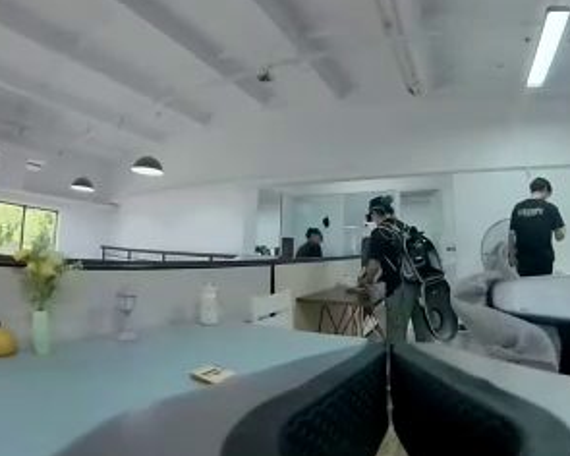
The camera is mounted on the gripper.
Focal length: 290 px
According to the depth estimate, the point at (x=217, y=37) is 3.53 m from the camera.
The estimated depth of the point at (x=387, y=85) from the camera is 4.01 m.
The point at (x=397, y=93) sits 3.97 m from the camera.
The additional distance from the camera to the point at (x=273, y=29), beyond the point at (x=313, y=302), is 1.11 m.
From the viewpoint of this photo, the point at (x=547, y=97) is 2.65 m away.
